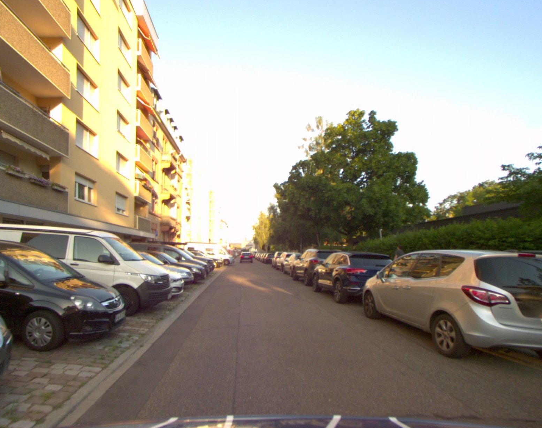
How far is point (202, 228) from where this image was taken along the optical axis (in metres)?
52.4

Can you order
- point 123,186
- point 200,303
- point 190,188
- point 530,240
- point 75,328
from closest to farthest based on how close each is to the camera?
point 75,328
point 200,303
point 530,240
point 123,186
point 190,188

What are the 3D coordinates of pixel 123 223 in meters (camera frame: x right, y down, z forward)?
(-10.58, 0.65, 21.37)

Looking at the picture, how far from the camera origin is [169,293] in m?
7.59

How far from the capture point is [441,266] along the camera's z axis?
538 centimetres

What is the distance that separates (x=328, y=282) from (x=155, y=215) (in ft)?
77.8

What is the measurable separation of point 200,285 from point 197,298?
381 cm

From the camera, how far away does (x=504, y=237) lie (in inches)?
440

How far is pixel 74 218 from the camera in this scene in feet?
45.3

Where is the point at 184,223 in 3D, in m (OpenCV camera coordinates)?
(-12.72, 1.37, 44.10)

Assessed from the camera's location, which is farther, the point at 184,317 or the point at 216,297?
the point at 216,297

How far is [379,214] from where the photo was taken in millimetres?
22675

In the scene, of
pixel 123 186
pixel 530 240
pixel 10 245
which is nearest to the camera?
pixel 10 245

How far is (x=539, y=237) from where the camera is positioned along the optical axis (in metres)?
10.6

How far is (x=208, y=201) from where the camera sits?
6199 cm

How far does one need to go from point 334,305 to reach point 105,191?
15.7 m

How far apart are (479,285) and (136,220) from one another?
2360 centimetres

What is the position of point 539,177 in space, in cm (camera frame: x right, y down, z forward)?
(1082, -133, 1494)

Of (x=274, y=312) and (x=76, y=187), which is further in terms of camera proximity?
(x=76, y=187)

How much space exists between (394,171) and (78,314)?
2373cm

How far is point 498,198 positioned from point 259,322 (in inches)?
467

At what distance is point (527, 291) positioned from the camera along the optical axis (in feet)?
14.2

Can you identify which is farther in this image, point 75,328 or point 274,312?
point 274,312
